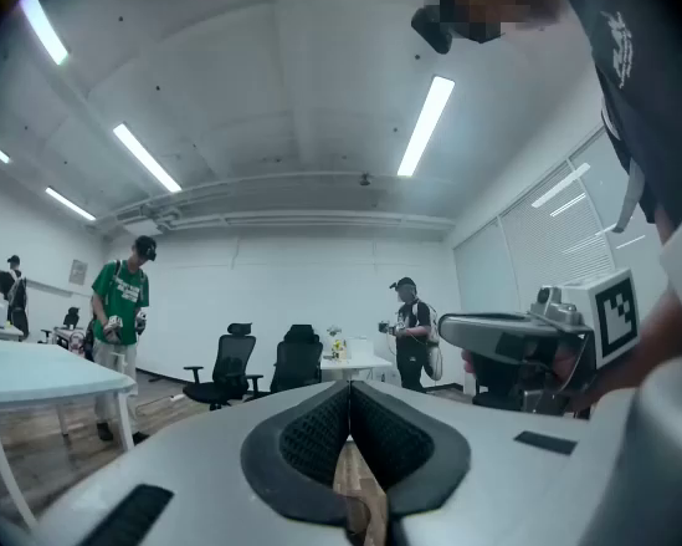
So how far away from us is pixel <364, 244> in this picture? Answer: 330 centimetres
Can you tell how far pixel <265, 271> is from the camera? Answer: 310 centimetres
For this image, determine the depth of pixel <495, 233>. Answer: 210 centimetres
Please give distance of pixel <411, 137> from pixel <250, 238>. Answer: 299 centimetres
Say whether pixel <250, 238> sits closer to the lens than pixel <411, 137> does. Answer yes or no. Answer: no
Please report the distance between the lens and pixel <445, 188>. Answer: 292 centimetres
is pixel <210, 223> further away than 200 centimetres from cam
Answer yes or no. Answer: yes
